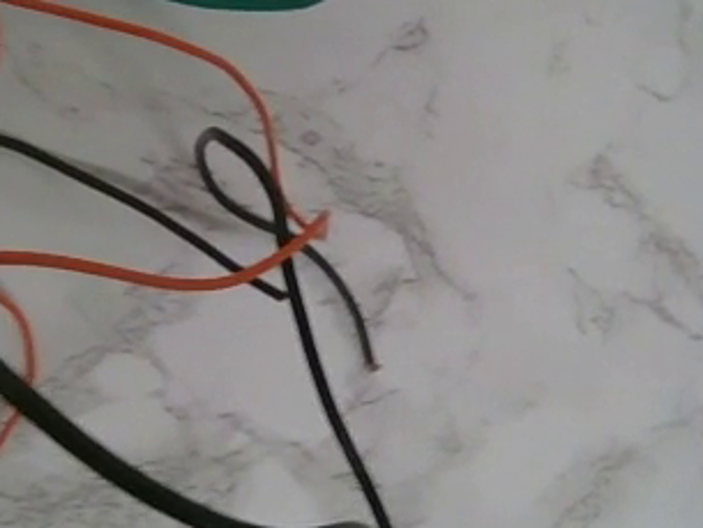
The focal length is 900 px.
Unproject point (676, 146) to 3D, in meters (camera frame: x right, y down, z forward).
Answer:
(0.114, -0.042, 0.319)

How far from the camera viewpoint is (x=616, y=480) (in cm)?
31.1

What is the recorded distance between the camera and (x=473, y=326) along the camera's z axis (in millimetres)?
272

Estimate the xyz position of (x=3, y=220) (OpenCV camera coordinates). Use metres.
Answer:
(-0.077, -0.010, 0.195)

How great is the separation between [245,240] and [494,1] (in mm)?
109

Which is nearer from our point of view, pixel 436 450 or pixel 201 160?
pixel 201 160

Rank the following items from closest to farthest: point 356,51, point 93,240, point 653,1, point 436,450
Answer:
point 93,240 < point 356,51 < point 436,450 < point 653,1

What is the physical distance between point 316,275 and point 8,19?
99 millimetres

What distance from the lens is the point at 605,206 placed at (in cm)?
30.1

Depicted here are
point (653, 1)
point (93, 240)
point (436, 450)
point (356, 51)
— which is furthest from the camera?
point (653, 1)

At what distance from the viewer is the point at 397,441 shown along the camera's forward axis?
0.849ft

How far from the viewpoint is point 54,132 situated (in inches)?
7.88

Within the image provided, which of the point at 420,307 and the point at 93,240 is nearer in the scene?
the point at 93,240

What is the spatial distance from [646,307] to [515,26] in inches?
4.32

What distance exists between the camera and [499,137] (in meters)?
0.273

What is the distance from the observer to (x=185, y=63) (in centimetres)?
21.7

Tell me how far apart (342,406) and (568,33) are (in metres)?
0.139

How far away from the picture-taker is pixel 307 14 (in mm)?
235

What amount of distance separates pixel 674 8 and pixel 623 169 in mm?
63

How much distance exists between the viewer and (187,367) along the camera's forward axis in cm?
22.2

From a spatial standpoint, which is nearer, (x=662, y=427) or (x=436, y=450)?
(x=436, y=450)

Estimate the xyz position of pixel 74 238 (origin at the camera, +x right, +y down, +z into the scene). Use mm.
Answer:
(-64, -6, 204)

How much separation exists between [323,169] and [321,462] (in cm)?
7.9
